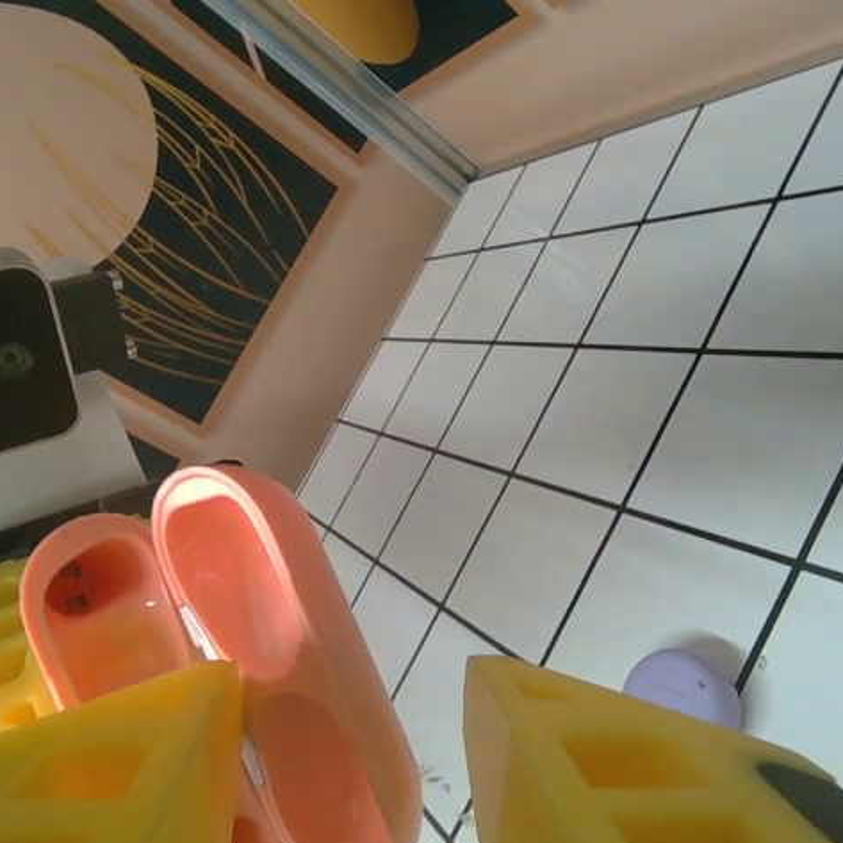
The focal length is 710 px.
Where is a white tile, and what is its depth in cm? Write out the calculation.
Position in the image: (756, 441)
Opposite edges: (713, 529), (794, 361)
Size in pixels = √((794 - 713)² + (529 - 361)²) = 187 px
Real size ≈ 9.3 cm
Depth = focal length · real size / size in pixels = 710 · 9.3 / 187 = 35.3 cm
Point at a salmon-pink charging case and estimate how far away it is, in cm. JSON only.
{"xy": [130, 601], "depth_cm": 10.7}
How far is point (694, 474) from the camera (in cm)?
35.7
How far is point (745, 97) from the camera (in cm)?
46.3
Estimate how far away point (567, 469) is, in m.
0.435
